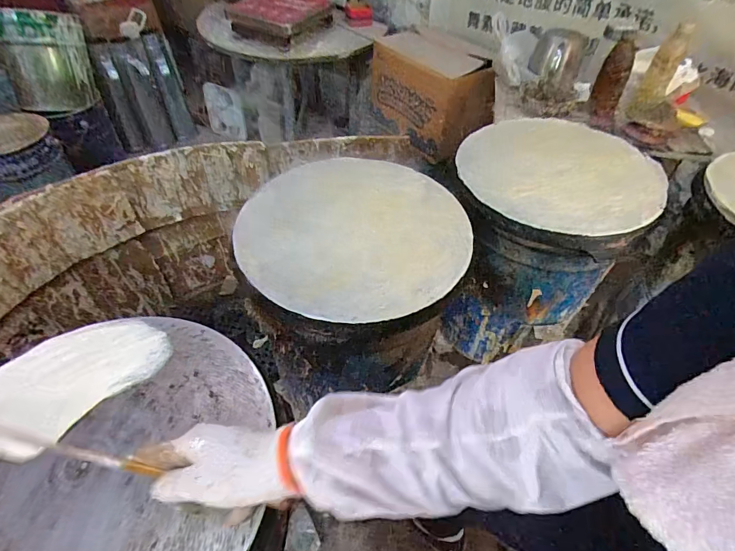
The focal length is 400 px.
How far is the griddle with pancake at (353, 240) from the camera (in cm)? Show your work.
Edge pixels: (232, 240), (473, 240)
Physical size ≈ 39.5 cm
Apparent size = 473 − 232 = 241 px
Depth = focal length × physical size ÷ apparent size = 400 × 39.5 ÷ 241 = 65.6 cm
